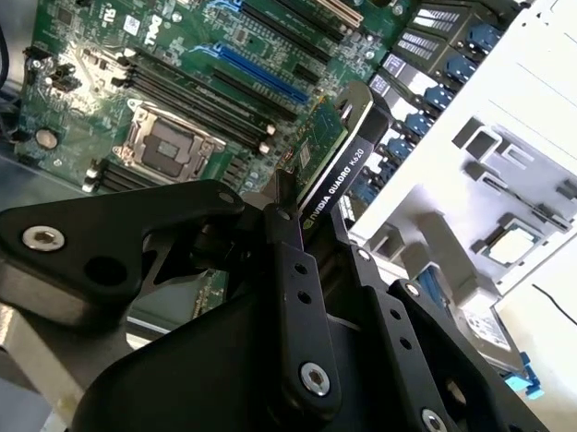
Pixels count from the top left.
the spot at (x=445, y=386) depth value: 9.1 centimetres.
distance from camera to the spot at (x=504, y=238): 44.3 centimetres.
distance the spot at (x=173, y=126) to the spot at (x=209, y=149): 4.2 centimetres.
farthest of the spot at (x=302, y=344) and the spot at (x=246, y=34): The spot at (x=246, y=34).
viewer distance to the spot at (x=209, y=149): 37.7 centimetres.
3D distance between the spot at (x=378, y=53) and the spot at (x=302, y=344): 32.4 centimetres.
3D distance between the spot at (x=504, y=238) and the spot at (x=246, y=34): 37.6 centimetres.
